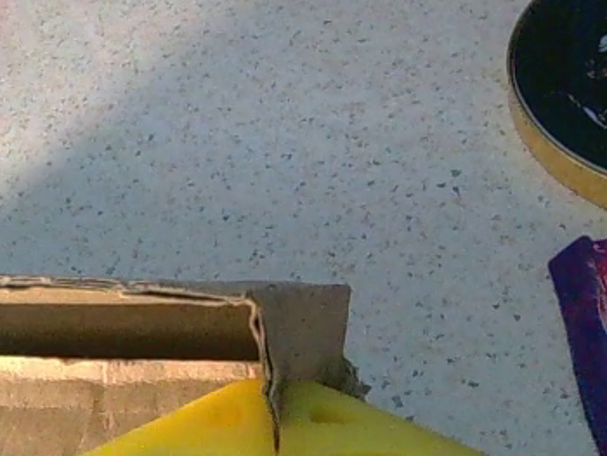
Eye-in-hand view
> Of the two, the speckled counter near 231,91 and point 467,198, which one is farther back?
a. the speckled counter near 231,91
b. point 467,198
a
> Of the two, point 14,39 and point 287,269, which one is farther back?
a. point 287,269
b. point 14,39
b
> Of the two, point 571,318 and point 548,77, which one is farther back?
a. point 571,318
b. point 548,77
b
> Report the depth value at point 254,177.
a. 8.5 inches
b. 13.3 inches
b
